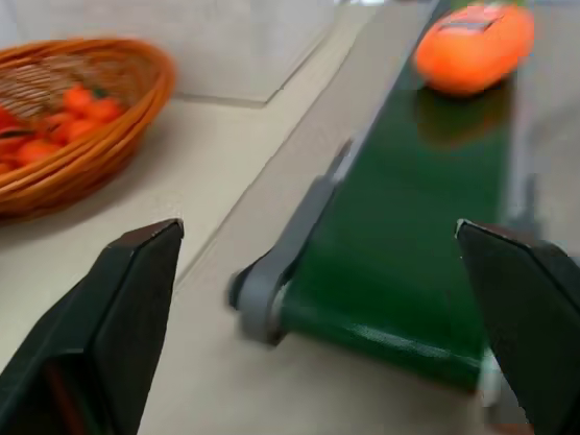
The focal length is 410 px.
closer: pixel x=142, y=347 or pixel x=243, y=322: Pixel x=142, y=347.
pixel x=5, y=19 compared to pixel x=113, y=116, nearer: Pixel x=113, y=116.
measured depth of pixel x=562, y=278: 2.7 inches.
